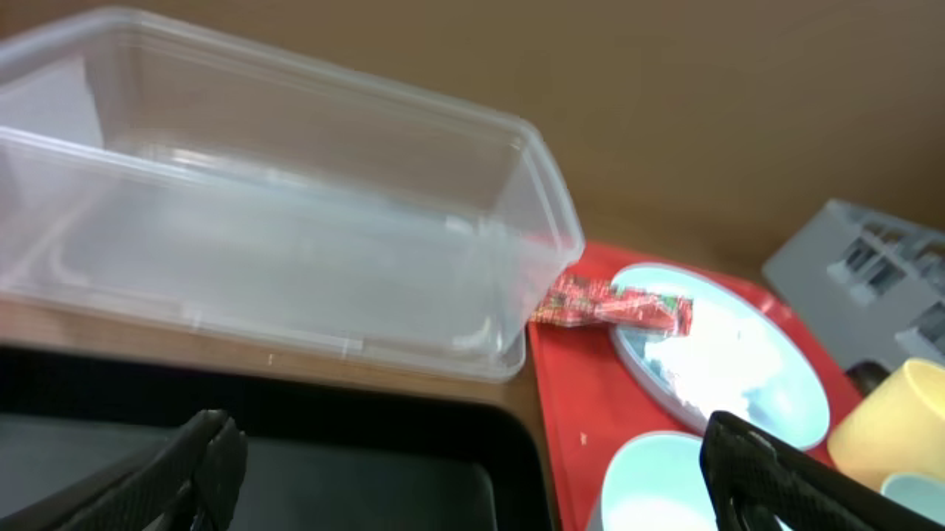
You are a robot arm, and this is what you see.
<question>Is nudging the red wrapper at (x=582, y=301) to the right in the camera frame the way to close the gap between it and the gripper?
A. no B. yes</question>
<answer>A</answer>
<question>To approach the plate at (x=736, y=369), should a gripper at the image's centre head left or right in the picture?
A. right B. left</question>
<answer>A</answer>
